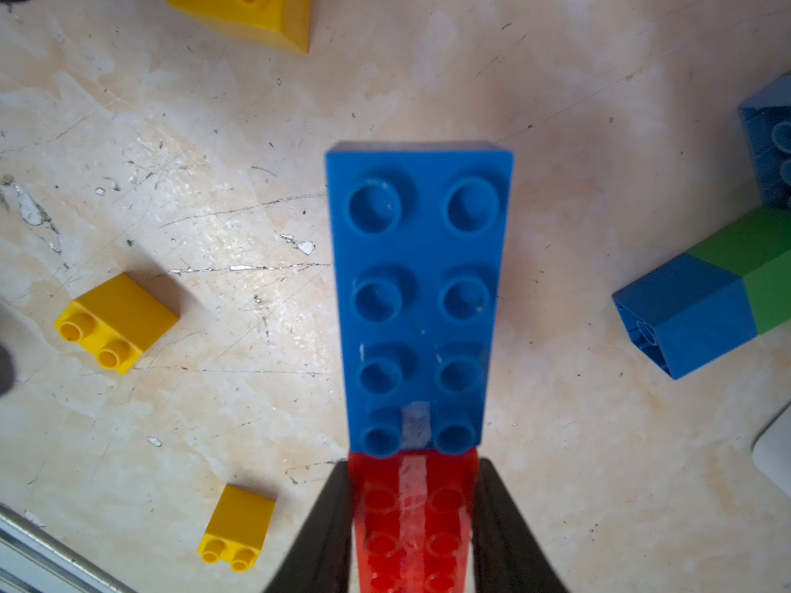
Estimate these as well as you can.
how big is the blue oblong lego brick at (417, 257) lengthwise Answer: 6.1cm
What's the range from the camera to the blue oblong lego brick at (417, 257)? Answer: 6.6cm
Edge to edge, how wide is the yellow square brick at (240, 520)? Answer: 3.1cm
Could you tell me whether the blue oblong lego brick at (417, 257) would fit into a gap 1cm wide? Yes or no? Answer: no
